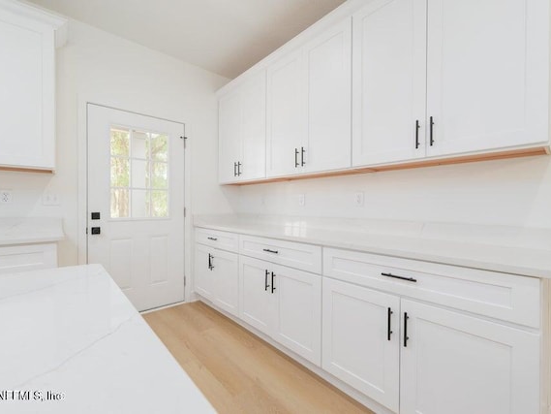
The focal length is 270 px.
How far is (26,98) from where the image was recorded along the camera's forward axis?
1.93 meters

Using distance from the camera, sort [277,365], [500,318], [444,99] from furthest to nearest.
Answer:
1. [277,365]
2. [444,99]
3. [500,318]

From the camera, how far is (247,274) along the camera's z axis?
2338mm

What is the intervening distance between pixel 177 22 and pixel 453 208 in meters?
2.69

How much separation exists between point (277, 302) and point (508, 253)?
1.40 m

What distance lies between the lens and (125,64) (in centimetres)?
268

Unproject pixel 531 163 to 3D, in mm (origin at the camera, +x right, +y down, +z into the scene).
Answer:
(1352, -231, 1491)

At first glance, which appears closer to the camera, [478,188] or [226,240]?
[478,188]

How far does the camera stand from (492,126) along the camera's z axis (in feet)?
4.49

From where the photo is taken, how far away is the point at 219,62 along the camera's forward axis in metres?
3.09

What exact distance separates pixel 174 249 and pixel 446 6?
2.96m

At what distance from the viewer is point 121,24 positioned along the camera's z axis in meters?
2.46

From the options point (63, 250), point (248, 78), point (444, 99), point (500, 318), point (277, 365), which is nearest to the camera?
point (500, 318)

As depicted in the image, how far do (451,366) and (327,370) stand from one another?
2.40 feet

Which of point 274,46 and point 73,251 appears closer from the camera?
point 73,251

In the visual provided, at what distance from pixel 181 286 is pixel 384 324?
2.31 metres

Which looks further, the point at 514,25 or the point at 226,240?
the point at 226,240

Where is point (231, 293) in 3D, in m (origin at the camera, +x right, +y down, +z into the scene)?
(-0.40, 0.79, 2.51)

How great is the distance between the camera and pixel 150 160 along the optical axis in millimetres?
2836

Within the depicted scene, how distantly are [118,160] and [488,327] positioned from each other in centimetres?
298

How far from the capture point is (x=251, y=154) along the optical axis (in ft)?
9.20

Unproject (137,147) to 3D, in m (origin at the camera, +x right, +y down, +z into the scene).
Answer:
(-1.42, -0.60, 2.76)

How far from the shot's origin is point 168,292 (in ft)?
9.68
